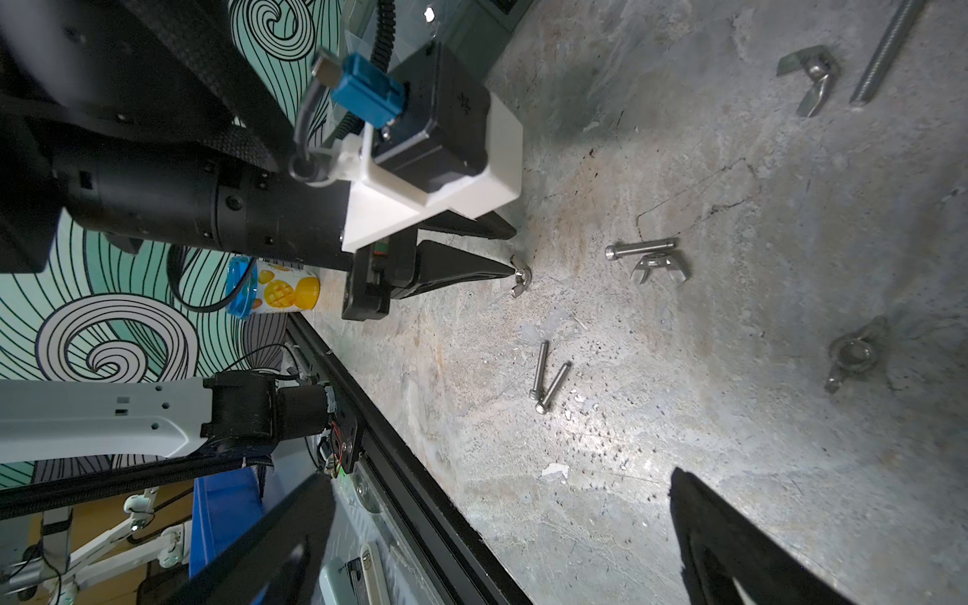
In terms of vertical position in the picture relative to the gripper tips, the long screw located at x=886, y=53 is further up.
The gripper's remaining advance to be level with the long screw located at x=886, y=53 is 8.9 cm.
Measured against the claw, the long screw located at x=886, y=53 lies right.
